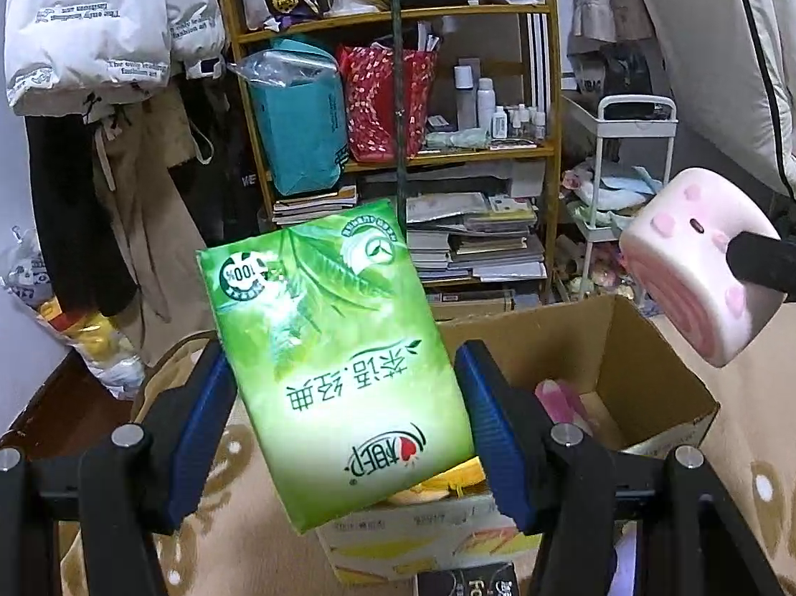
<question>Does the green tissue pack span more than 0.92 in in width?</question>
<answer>yes</answer>
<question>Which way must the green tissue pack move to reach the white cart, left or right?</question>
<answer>right</answer>
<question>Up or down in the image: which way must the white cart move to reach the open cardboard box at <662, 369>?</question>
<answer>down</answer>
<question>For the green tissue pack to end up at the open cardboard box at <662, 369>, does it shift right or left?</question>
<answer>right</answer>
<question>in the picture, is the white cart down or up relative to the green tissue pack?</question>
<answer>up</answer>
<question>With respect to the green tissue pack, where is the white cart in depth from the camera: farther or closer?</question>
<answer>farther</answer>
